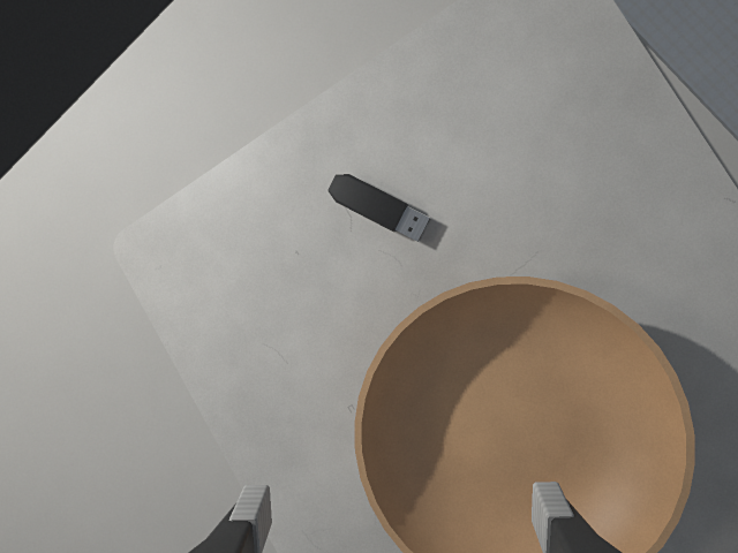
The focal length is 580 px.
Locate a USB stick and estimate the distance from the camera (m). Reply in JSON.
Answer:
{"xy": [378, 206], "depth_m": 0.259}

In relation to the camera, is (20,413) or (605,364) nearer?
(605,364)

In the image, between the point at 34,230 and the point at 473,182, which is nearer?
the point at 473,182

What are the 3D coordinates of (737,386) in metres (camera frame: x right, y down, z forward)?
(0.154, 0.046, 0.234)

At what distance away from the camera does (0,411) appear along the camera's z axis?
12.51 inches

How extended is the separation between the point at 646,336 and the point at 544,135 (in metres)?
0.096

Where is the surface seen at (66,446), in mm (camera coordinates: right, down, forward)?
(-157, 88, 309)

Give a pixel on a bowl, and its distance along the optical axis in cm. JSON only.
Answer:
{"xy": [520, 421], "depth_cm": 25.0}

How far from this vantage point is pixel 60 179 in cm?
30.8

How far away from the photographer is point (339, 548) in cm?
27.4

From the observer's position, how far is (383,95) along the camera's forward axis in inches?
10.49

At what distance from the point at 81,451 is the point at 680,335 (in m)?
0.296

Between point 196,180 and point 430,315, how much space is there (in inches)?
5.36

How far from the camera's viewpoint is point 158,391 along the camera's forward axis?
297mm

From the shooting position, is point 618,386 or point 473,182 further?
point 473,182

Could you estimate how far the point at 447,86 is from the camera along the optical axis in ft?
0.852

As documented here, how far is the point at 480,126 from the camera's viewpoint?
0.842 feet

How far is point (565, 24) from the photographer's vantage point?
0.248m

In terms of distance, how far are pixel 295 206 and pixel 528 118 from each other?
0.374 feet
